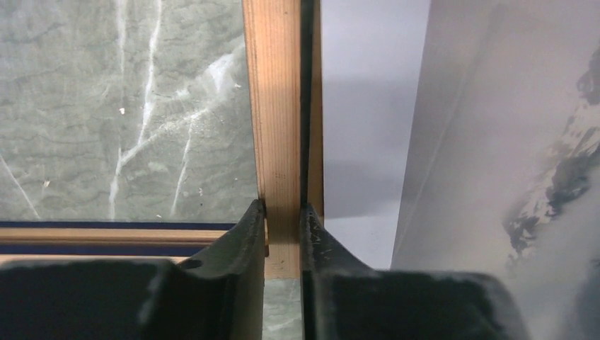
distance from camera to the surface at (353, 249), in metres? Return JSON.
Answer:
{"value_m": 0.167}
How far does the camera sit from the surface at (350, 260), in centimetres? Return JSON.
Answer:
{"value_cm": 8.3}
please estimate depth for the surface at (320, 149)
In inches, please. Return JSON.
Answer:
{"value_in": 5.3}
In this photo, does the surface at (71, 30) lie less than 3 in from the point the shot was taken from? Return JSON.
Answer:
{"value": false}
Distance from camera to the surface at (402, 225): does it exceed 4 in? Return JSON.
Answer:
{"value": true}
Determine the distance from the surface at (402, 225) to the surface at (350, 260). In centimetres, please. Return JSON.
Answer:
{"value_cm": 8.5}
